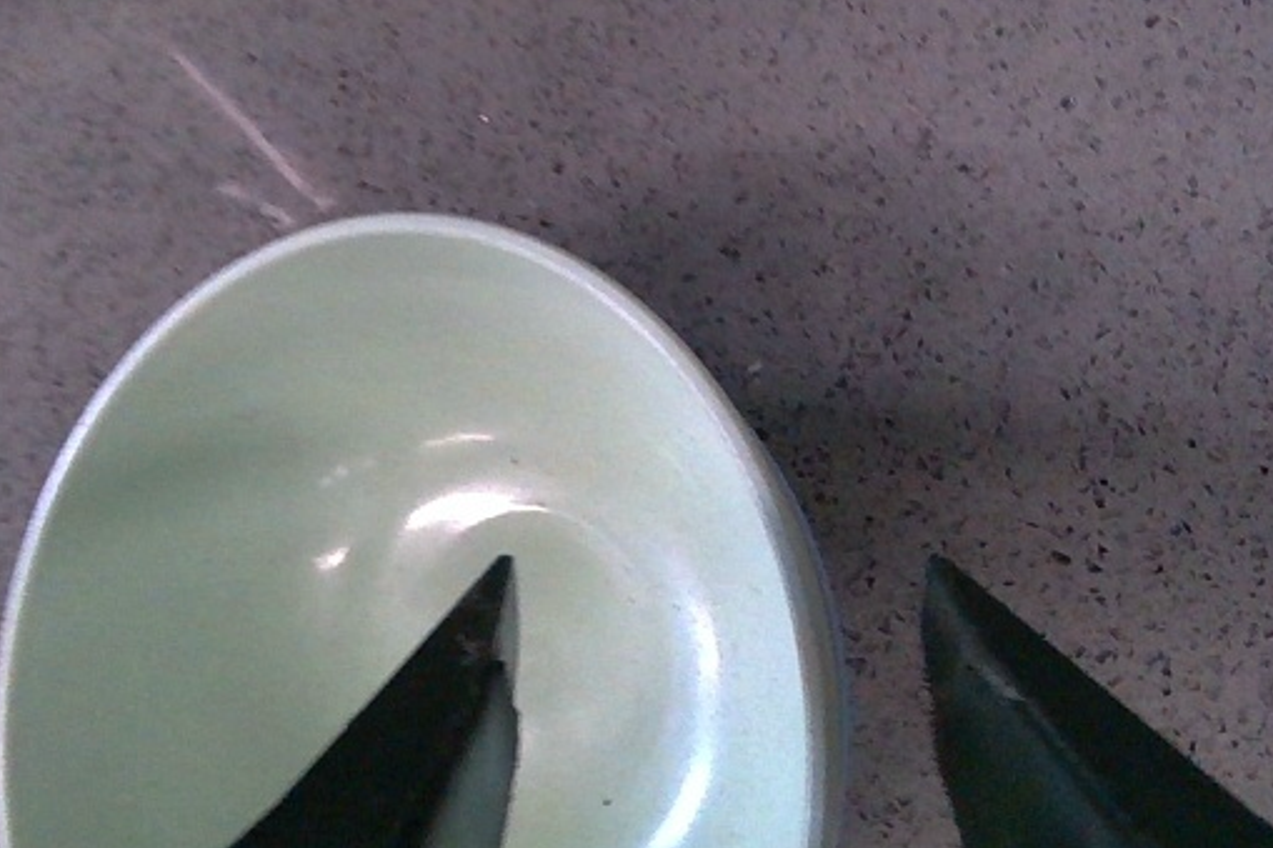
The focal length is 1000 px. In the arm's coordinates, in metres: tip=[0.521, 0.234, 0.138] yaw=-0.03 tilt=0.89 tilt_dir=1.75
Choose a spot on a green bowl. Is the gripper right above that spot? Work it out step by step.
Green bowl: at (398, 398)
Going straight down, the gripper lands at: (788, 645)
Gap right in the picture ≈ -0.066 m
Gap up in the picture ≈ 0.042 m
Picture right, in the arm's axes = (cos(yaw), sin(yaw)) = (cos(-0.03), sin(-0.03)) = (1.000, -0.030)
Picture up, in the arm's axes = (-sin(yaw), cos(yaw)) = (0.030, 1.000)
Move = gap right × picture right + gap up × picture up = -0.066 × (1.000, -0.030) + 0.042 × (0.030, 1.000) = (-0.065, 0.044) m
Goal = tip + move = (0.521, 0.234) + (-0.065, 0.044) = (0.456, 0.278) m
Length of the move = √((-0.065)² + 0.044²) = 0.078 m
Lined up (within 0.02 m)? 0.078 ≥ 0.02, so no
